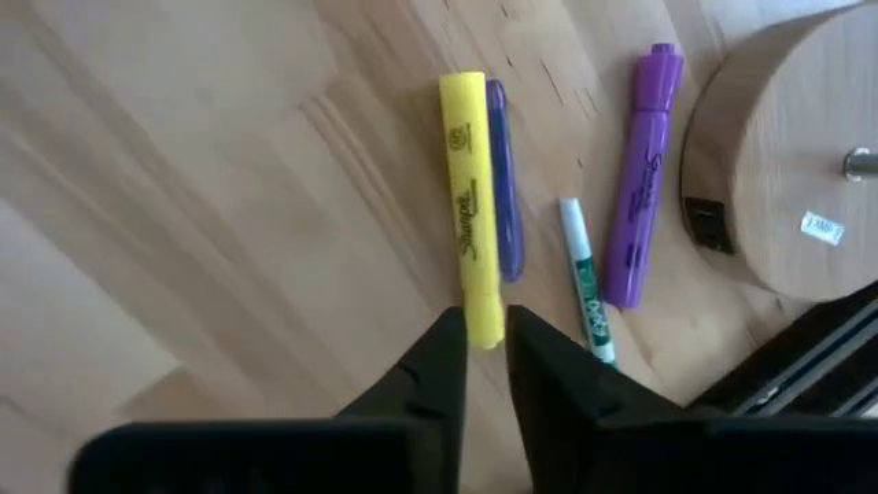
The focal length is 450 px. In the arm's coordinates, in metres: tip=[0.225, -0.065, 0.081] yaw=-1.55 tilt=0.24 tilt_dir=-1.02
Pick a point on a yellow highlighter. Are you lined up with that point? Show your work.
Yellow highlighter: at (467, 206)
Going straight down, the gripper lands at: (426, 238)
Error right in the picture ≈ 0.015 m
Error up in the picture ≈ 0.016 m
Picture right, in the arm's axes = (cos(yaw), sin(yaw)) = (cos(-1.55), sin(-1.55)) = (0.021, -1.000)
Picture up, in the arm's axes = (-sin(yaw), cos(yaw)) = (1.000, 0.021)
Move = error right * picture right + error up * picture up = 0.015 * (0.021, -1.000) + 0.016 * (1.000, 0.021) = (0.016, -0.015) m
New position = tip + move = (0.225, -0.065) + (0.016, -0.015) = (0.241, -0.080) m
Distance to move = sqrt(0.016^2 + (-0.015)^2) = 0.022 m
Lined up (within 0.02 m)? 0.022 >= 0.02, so no
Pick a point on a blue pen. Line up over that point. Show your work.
Blue pen: at (504, 179)
Going straight down, the gripper lands at: (426, 238)
Error right in the picture ≈ 0.035 m
Error up in the picture ≈ 0.027 m
Picture right, in the arm's axes = (cos(yaw), sin(yaw)) = (cos(-1.55), sin(-1.55)) = (0.021, -1.000)
Picture up, in the arm's axes = (-sin(yaw), cos(yaw)) = (1.000, 0.021)
Move = error right * picture right + error up * picture up = 0.035 * (0.021, -1.000) + 0.027 * (1.000, 0.021) = (0.028, -0.034) m
New position = tip + move = (0.225, -0.065) + (0.028, -0.034) = (0.253, -0.099) m
Distance to move = sqrt(0.028^2 + (-0.034)^2) = 0.044 m
Lined up before the move (within 0.02 m)? 0.044 >= 0.02, so no
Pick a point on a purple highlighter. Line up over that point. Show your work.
Purple highlighter: at (642, 179)
Going straight down, the gripper lands at: (426, 238)
Error right in the picture ≈ 0.101 m
Error up in the picture ≈ 0.027 m
Picture right, in the arm's axes = (cos(yaw), sin(yaw)) = (cos(-1.55), sin(-1.55)) = (0.021, -1.000)
Picture up, in the arm's axes = (-sin(yaw), cos(yaw)) = (1.000, 0.021)
Move = error right * picture right + error up * picture up = 0.101 * (0.021, -1.000) + 0.027 * (1.000, 0.021) = (0.029, -0.100) m
New position = tip + move = (0.225, -0.065) + (0.029, -0.100) = (0.254, -0.165) m
Distance to move = sqrt(0.029^2 + (-0.100)^2) = 0.104 m
Lined up before the move (within 0.02 m)? 0.104 >= 0.02, so no
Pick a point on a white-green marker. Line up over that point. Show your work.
White-green marker: at (587, 281)
Going straight down, the gripper lands at: (426, 238)
Error right in the picture ≈ 0.081 m
Error up in the picture ≈ -0.025 m
Picture right, in the arm's axes = (cos(yaw), sin(yaw)) = (cos(-1.55), sin(-1.55)) = (0.021, -1.000)
Picture up, in the arm's axes = (-sin(yaw), cos(yaw)) = (1.000, 0.021)
Move = error right * picture right + error up * picture up = 0.081 * (0.021, -1.000) + (-0.025) * (1.000, 0.021) = (-0.023, -0.082) m
New position = tip + move = (0.225, -0.065) + (-0.023, -0.082) = (0.202, -0.147) m
Distance to move = sqrt((-0.023)^2 + (-0.082)^2) = 0.085 m
Lined up before the move (within 0.02 m)? 0.085 >= 0.02, so no
